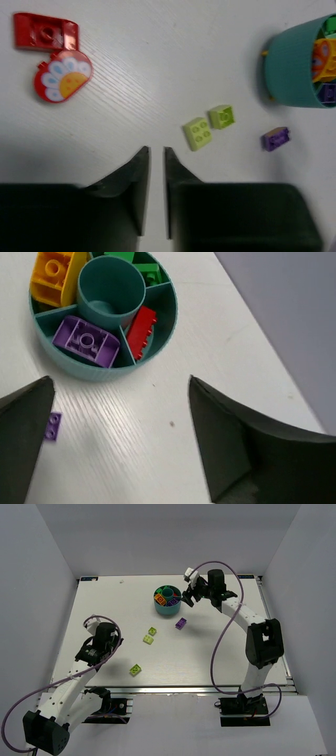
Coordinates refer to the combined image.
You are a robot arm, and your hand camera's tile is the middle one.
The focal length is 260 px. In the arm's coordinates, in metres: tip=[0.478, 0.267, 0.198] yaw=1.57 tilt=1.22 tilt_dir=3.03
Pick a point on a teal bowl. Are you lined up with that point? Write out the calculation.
Teal bowl: at (94, 371)
Spot straight below the gripper: (85, 411)
Offset right in the picture ≈ -0.004 m
Offset up in the picture ≈ 0.030 m
Picture right, in the arm's axes = (cos(yaw), sin(yaw)) = (cos(1.57), sin(1.57)) = (0.001, 1.000)
Picture up, in the arm's axes = (-sin(yaw), cos(yaw)) = (-1.000, 0.001)
Move = offset right × picture right + offset up × picture up = -0.004 × (0.001, 1.000) + 0.030 × (-1.000, 0.001) = (-0.030, -0.004) m
Target = tip + move = (0.478, 0.267) + (-0.030, -0.004) = (0.448, 0.263) m
Distance to move = √((-0.030)² + (-0.004)²) = 0.030 m
Lined up (within 0.02 m)? 0.030 ≥ 0.02, so no
